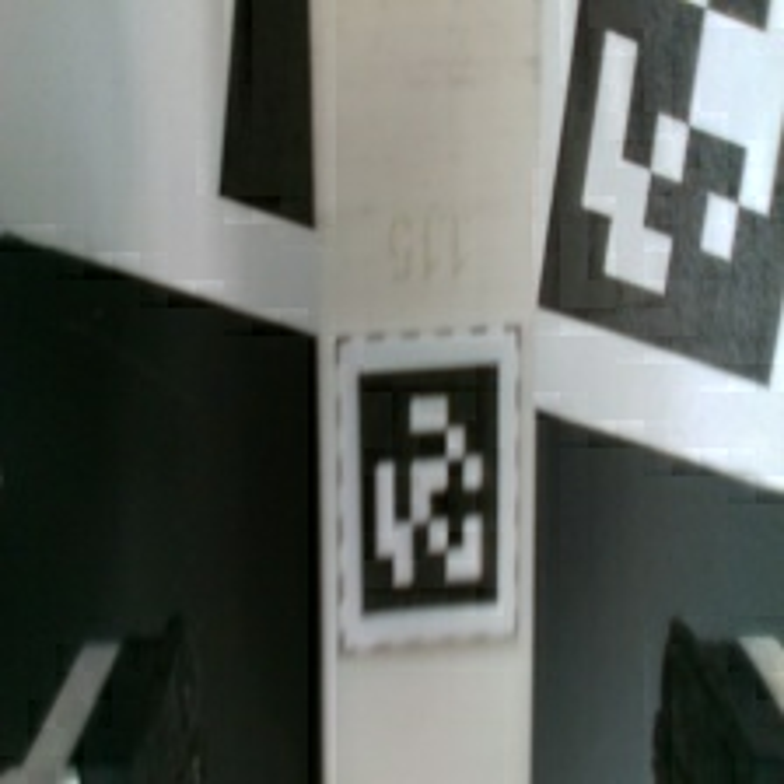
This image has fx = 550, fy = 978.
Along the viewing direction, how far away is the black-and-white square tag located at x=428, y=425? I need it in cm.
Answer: 7.2 centimeters, roughly.
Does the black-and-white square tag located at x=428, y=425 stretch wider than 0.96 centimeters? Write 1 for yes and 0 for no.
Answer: 1
